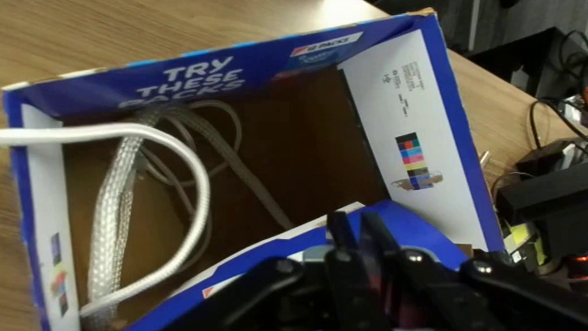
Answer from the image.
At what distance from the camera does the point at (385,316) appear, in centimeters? roughly 9.2 cm
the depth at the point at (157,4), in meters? roughly 0.410 m
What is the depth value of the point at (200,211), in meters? roughly 0.397 m
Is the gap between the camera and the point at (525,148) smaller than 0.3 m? nope
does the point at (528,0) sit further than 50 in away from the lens yep
